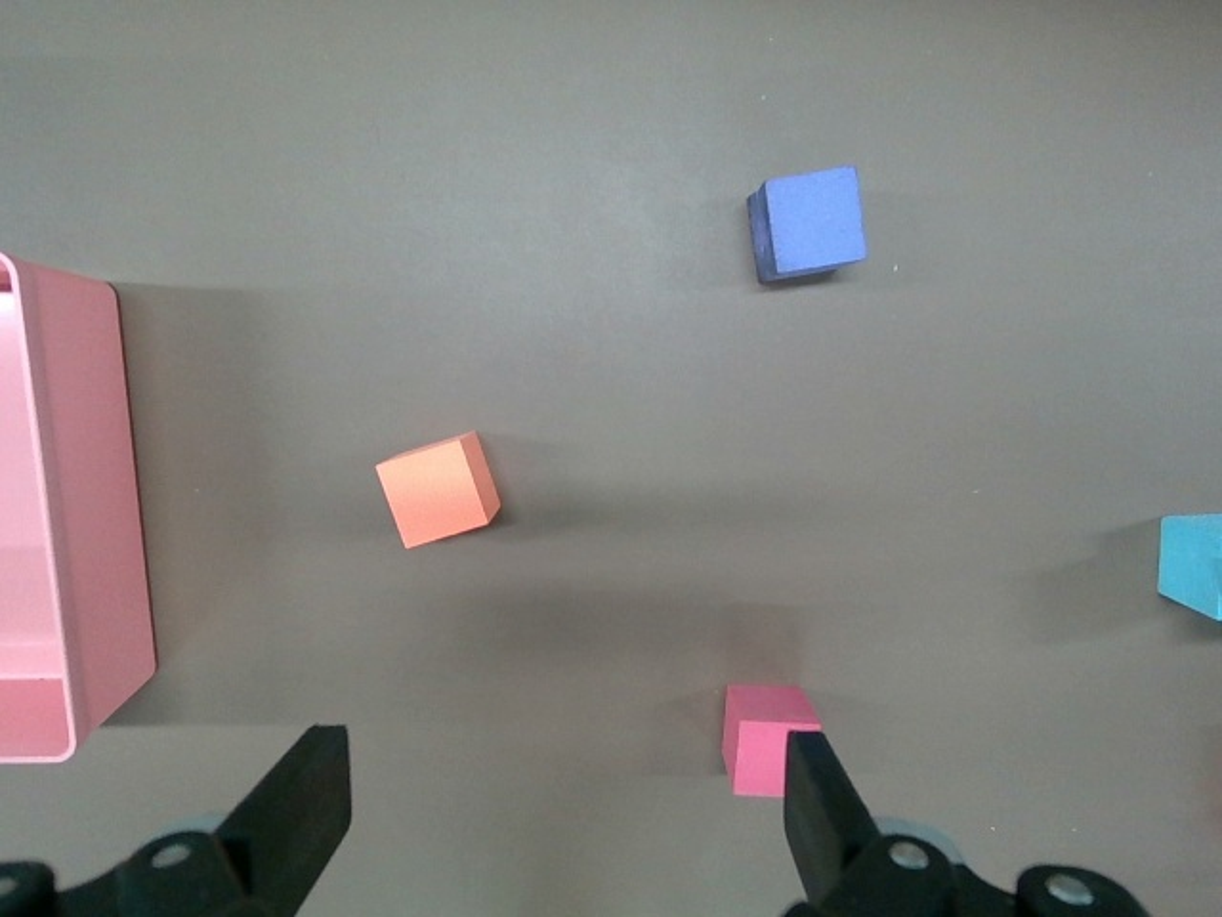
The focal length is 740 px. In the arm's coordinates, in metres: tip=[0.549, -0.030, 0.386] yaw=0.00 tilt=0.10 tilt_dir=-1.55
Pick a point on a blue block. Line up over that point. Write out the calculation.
Blue block: pixel (808, 230)
Going straight down, the gripper lands at: (601, 452)
Offset right in the picture ~ 0.136 m
Offset up in the picture ~ 0.150 m
Picture right, in the arm's axes = (cos(yaw), sin(yaw)) = (cos(0.00), sin(0.00)) = (1.000, 0.000)
Picture up, in the arm's axes = (-sin(yaw), cos(yaw)) = (0.000, 1.000)
Move = offset right * picture right + offset up * picture up = 0.136 * (1.000, 0.000) + 0.150 * (0.000, 1.000) = (0.136, 0.150) m
Target = tip + move = (0.549, -0.030) + (0.136, 0.150) = (0.685, 0.120) m
Distance to move = sqrt(0.136**2 + 0.150**2) = 0.202 m
Already lined up (within 0.02 m)? 0.202 >= 0.02, so no
